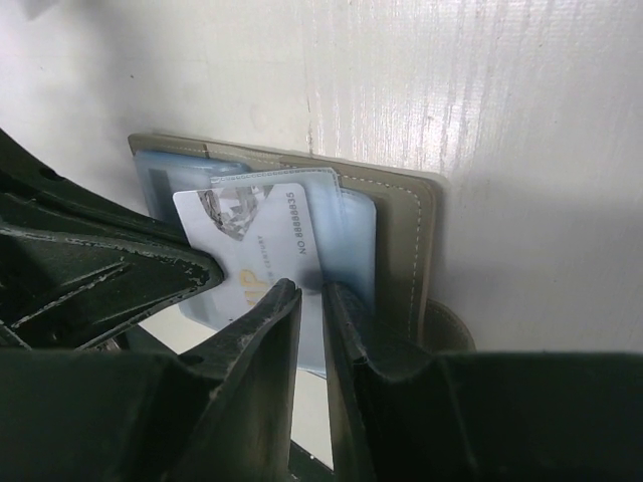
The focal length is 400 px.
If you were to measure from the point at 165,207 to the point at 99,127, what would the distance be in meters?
0.085

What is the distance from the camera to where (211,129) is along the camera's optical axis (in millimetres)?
166

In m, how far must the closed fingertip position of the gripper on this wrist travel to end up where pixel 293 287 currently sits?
0.021

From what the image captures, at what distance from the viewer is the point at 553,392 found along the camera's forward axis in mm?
31

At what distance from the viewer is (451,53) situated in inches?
3.76

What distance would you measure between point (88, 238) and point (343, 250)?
98 millimetres

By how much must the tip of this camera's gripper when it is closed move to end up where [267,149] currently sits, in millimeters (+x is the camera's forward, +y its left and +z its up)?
(0, 17, 52)

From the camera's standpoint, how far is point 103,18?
0.182 m

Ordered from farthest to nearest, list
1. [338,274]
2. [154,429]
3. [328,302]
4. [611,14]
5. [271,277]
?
[271,277] → [338,274] → [328,302] → [611,14] → [154,429]

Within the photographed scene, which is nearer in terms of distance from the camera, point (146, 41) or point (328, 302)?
point (328, 302)

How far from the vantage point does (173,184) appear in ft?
0.588

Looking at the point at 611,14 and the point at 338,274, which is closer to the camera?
the point at 611,14

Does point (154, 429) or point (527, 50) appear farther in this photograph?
point (527, 50)

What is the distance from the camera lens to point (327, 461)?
22.9 centimetres

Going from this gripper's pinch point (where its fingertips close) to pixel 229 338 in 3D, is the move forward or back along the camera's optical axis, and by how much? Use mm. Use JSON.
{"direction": "back", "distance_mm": 64}

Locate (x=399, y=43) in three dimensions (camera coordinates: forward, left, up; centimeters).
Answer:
(10.2, -2.1, 5.1)

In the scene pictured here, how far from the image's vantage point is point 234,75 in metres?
0.145

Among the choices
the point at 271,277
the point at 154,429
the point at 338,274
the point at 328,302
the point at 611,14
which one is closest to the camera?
the point at 154,429

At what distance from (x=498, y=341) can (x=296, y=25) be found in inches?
4.53

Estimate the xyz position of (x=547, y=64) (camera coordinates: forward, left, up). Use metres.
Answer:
(0.084, -0.049, 0.037)

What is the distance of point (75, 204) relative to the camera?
0.157 m

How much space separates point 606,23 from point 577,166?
29mm

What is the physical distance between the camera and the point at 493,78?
9.2cm

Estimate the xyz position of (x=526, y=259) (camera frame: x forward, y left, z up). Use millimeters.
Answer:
(105, -56, -6)

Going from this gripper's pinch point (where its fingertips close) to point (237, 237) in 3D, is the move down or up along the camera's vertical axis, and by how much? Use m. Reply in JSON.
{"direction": "up", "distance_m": 0.019}

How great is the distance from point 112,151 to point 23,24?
9.4 cm

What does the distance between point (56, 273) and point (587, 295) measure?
7.14 inches
